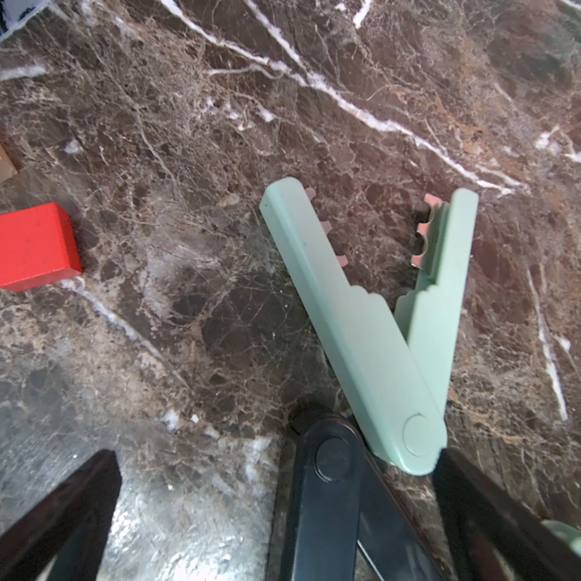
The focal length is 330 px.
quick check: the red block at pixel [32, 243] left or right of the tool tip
left
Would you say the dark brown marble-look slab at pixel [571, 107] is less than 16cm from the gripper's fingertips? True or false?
false
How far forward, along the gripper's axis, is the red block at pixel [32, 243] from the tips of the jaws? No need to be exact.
7cm
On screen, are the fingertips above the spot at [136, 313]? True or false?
false
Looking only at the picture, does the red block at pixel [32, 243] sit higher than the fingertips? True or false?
true
